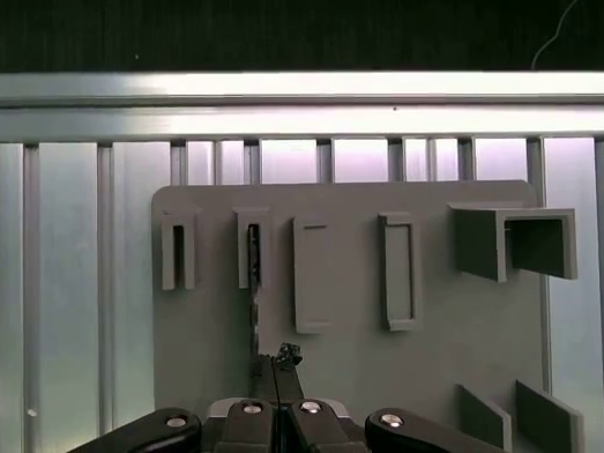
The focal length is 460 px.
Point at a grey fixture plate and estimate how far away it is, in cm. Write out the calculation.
Position in the image: (393, 322)
Endpoints: (154, 316), (543, 316)
Span in pixels = 543 - 154 = 389 px
True span ≈ 21.0 cm
Distance from the camera = focal length · true span / span in pixels = 460 · 21.0 / 389 = 24.8 cm
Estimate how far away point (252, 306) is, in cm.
22.4
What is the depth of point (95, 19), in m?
1.074
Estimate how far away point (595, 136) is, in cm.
25.8
